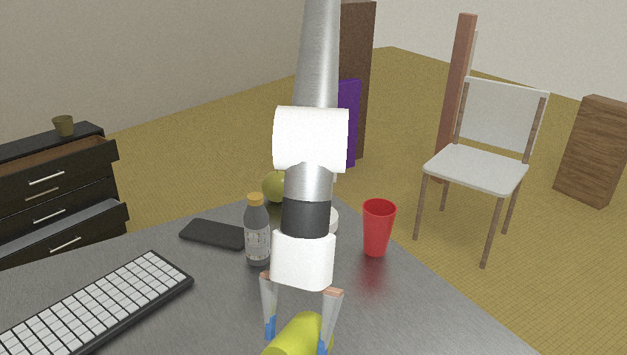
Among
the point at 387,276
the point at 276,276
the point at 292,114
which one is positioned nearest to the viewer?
the point at 292,114

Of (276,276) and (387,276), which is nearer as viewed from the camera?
(276,276)

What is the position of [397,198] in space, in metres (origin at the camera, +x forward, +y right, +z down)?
(2.806, 0.549, 0.138)

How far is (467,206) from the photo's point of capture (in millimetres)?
2739

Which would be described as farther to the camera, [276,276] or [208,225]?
[208,225]

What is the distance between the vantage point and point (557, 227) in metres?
2.562

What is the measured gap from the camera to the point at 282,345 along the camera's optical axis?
1.661ft

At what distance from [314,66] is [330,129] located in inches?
4.79

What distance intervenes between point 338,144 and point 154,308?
467 millimetres

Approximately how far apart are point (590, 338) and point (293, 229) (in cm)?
191.7

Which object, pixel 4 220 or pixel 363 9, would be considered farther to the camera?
pixel 363 9

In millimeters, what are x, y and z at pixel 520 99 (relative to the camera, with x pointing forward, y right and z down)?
(2164, 1046, -393)

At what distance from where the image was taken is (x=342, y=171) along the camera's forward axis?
50.4 cm

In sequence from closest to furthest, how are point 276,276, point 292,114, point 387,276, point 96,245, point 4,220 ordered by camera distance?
point 292,114, point 276,276, point 387,276, point 96,245, point 4,220

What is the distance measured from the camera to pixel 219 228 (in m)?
0.922

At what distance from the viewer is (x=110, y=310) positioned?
2.313 ft

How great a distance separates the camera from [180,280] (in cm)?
77.0

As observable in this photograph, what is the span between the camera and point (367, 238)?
85.0 centimetres

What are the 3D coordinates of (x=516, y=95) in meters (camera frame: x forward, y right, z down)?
(2.170, 1.026, -0.413)

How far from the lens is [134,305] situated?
715 millimetres

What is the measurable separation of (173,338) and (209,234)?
10.27 inches

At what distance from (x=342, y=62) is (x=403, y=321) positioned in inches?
91.64

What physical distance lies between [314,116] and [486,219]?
240.1 centimetres
